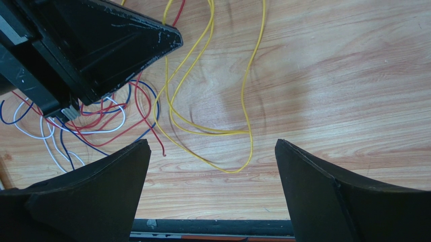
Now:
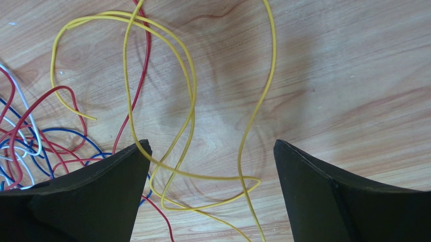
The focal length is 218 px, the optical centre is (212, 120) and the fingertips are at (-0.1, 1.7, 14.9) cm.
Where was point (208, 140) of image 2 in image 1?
[208, 78]
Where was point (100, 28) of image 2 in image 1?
out of view
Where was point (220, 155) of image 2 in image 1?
[215, 92]
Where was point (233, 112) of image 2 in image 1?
[230, 57]
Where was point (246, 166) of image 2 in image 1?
[233, 105]
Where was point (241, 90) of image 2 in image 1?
[238, 40]
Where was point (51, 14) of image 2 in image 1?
out of view
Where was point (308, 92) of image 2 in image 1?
[283, 47]
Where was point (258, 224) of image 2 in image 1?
[235, 167]
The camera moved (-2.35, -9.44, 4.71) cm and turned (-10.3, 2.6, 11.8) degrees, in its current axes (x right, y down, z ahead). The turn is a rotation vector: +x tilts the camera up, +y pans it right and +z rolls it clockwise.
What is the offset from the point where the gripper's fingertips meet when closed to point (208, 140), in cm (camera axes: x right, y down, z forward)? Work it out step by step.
In image 1: (208, 78)
Lens distortion: small
Corrected for the turn = (208, 78) rotated by (10.3, -2.6, -11.8) degrees = (184, 38)
Shift in y = 38 − 140 = -102 px
Pixels from centre = 38 − 120 = -82 px
Depth = (focal length × move down − pixels from centre × move ahead) ÷ shift = (218 × (-9.44) − (-82) × 4.71) ÷ (-102) = (-2057.92 − (-386.22)) ÷ (-102) = -1671.7 ÷ (-102) = 16.4 cm
Right of the camera = (x − centre x) × depth ÷ focal length = (208 − 212) × 16.4 ÷ 218 = -0.3 cm
Down from the camera = (y − centre y) × depth ÷ focal length = (140 − 120) × 16.4 ÷ 218 = 1.5 cm
Offset = (right, down, depth) − fingertips = (-0.3, 1.5, 16.4) − (-0.1, 1.7, 14.9) = (-0.2, -0.2, 1.5) cm
Between the fingers? maybe
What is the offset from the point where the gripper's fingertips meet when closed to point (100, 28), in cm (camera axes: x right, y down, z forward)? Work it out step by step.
In image 1: out of view, so can't triangulate
Depth by eye ≈ 13.7 cm
Right of the camera = (x − centre x) × depth ÷ focal length = (100 − 212) × 13.7 ÷ 218 = -7.0 cm
Down from the camera = (y − centre y) × depth ÷ focal length = (28 − 120) × 13.7 ÷ 218 = -5.8 cm
Offset = (right, down, depth) − fingertips = (-7.0, -5.8, 13.7) − (-0.1, 1.7, 14.9) = (-6.9, -7.5, -1.2) cm
Between the fingers? no
